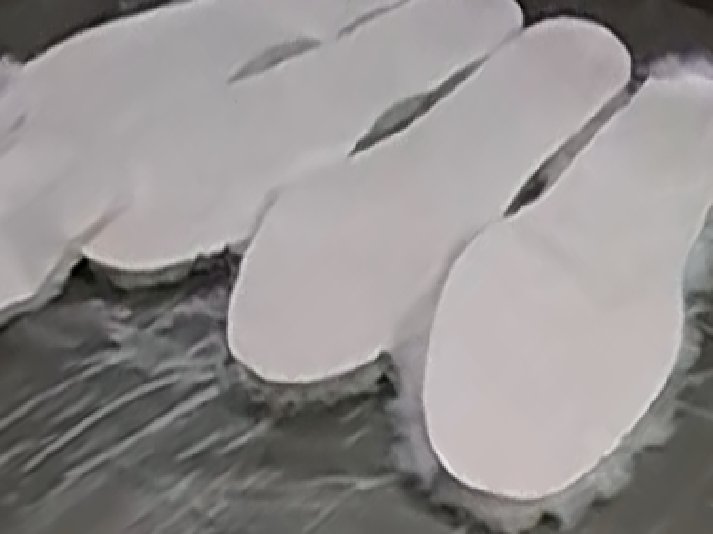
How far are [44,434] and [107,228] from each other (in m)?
0.103

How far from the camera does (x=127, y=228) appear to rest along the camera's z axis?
0.605m

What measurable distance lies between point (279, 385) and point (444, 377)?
0.065 m

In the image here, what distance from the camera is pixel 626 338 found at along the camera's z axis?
0.530 m

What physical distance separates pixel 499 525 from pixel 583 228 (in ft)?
0.495

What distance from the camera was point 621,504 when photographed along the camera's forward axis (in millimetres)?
503

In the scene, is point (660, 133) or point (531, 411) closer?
point (531, 411)

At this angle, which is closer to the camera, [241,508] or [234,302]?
[241,508]

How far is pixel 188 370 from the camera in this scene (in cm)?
55.5

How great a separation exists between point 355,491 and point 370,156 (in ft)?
0.620

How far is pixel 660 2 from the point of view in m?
0.741

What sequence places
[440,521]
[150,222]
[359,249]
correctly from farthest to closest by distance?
1. [150,222]
2. [359,249]
3. [440,521]

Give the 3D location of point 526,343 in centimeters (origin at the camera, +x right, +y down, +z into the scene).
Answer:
(6.4, 2.9, 52.7)

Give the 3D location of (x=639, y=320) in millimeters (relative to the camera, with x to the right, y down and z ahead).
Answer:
(109, 21, 538)

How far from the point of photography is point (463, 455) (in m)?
0.491

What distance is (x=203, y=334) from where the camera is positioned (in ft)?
1.867

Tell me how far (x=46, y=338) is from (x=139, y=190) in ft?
0.266

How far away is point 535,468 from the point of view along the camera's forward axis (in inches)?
19.32

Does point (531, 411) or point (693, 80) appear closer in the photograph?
point (531, 411)

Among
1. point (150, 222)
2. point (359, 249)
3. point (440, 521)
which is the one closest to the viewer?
point (440, 521)

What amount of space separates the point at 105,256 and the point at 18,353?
0.057m

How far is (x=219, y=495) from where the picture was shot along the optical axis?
518 mm

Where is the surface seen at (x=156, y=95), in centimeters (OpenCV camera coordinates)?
(-9.5, -8.1, 67.0)
